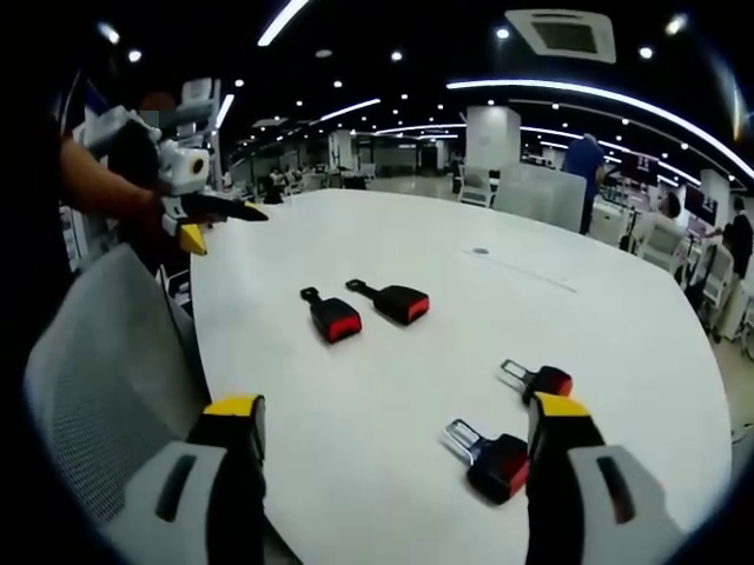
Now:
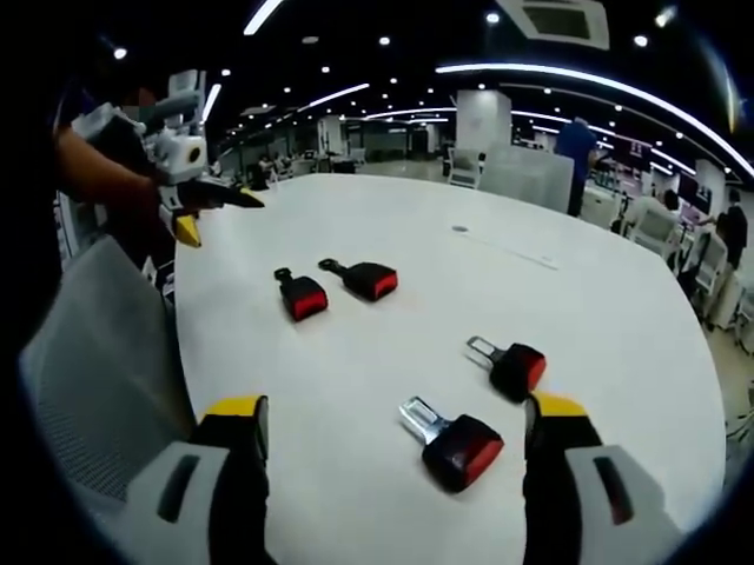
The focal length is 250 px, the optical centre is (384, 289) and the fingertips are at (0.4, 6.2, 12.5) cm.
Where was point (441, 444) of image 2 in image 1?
[485, 461]
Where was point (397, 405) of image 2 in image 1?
[440, 428]
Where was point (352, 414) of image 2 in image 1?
[396, 437]
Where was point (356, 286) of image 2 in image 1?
[388, 309]
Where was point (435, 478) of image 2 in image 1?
[480, 493]
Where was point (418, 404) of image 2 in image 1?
[461, 426]
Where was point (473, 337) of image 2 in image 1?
[505, 360]
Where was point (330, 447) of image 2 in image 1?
[375, 469]
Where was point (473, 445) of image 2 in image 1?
[513, 461]
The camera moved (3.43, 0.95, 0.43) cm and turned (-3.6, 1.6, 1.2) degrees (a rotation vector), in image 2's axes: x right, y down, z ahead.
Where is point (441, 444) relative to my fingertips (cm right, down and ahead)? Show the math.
Same point in image 1: (485, 461)
Lens distortion: too large to triangulate
Estimated depth ≈ 14.3 cm
Right of the camera ≈ 3.9 cm
Down from the camera ≈ 10.5 cm
From the fingertips = (right, down, depth) - fingertips = (3.9, 10.5, 14.3) - (0.4, 6.2, 12.5) = (3.5, 4.3, 1.8) cm
Between the fingers? no
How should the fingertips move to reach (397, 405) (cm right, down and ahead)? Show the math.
Same point in image 1: (440, 428)
Lens distortion: too large to triangulate
Estimated depth ≈ 20.1 cm
Right of the camera ≈ 1.1 cm
Down from the camera ≈ 10.1 cm
From the fingertips = (right, down, depth) - fingertips = (1.1, 10.1, 20.1) - (0.4, 6.2, 12.5) = (0.7, 3.9, 7.6) cm
Between the fingers? no
